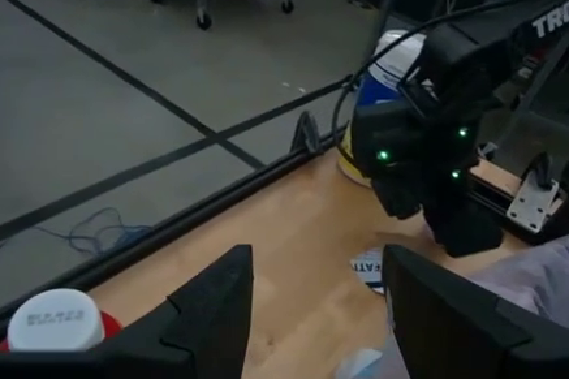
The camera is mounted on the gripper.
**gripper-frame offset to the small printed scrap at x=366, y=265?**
0.089m right, 0.207m down and 0.357m forward

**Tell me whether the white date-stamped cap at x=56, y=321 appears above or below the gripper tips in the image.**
below

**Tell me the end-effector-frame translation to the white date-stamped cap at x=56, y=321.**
0.117m left, 0.070m down and 0.067m forward

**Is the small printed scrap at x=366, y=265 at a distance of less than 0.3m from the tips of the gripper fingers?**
no

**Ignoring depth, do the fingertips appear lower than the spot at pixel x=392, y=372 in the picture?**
no

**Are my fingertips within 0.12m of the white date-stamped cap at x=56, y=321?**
no

